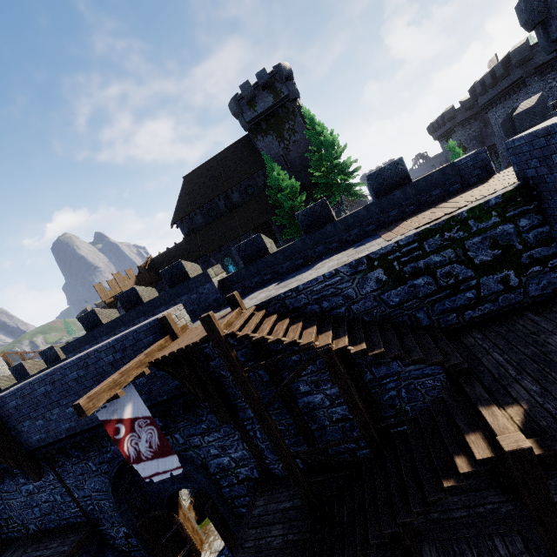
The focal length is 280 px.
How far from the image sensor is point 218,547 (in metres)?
13.0

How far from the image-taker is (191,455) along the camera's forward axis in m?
10.5

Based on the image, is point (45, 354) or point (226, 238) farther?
point (226, 238)

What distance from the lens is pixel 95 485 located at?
1218 cm

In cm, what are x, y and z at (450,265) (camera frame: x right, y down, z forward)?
(433, -34, 701)

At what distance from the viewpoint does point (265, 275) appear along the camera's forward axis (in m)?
11.8

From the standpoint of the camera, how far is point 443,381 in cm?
777

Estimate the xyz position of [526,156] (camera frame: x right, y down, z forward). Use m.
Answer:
(5.39, -2.66, 6.06)

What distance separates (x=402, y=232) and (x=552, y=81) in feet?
127

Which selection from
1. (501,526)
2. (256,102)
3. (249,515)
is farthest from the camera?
(256,102)

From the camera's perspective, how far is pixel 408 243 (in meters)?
7.09

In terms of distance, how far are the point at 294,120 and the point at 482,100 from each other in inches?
1066

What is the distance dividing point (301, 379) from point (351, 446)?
2727 mm

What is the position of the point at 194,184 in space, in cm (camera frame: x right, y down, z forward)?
(-1157, -1289, 3838)

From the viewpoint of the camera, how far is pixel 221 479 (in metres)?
10.5

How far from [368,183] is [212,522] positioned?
14279 millimetres

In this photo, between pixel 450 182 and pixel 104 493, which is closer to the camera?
pixel 450 182

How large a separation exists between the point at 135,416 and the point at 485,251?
371 inches

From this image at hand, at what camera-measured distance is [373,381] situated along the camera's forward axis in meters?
8.21

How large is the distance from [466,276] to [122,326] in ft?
47.0

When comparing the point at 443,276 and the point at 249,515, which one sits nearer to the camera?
the point at 443,276

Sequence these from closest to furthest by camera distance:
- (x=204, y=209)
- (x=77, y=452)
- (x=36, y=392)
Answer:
(x=36, y=392), (x=77, y=452), (x=204, y=209)

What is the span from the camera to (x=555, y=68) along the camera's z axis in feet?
94.7
